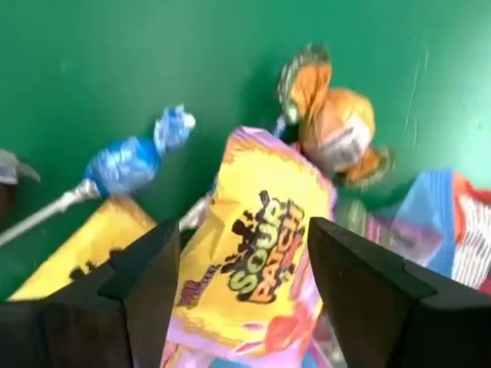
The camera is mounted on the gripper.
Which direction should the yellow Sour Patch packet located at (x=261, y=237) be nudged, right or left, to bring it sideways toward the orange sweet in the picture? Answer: right
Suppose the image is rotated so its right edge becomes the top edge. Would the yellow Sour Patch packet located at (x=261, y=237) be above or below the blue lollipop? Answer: above
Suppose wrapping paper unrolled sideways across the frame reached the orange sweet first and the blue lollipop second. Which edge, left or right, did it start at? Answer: right
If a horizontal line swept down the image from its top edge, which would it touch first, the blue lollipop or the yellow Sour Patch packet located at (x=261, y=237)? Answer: the blue lollipop
